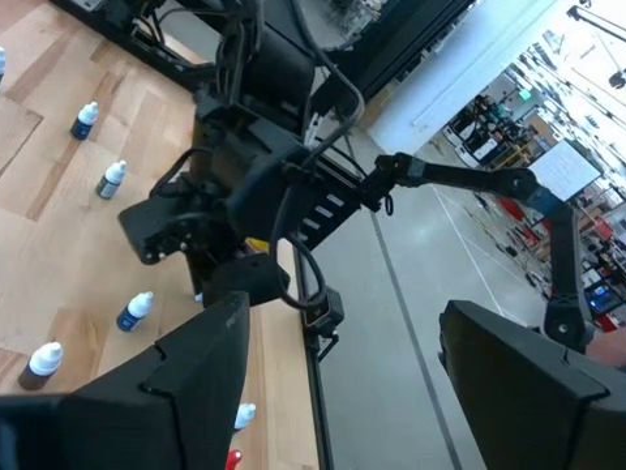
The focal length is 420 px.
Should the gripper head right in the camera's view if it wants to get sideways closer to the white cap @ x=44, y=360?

no

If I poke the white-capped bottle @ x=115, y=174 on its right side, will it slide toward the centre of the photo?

no

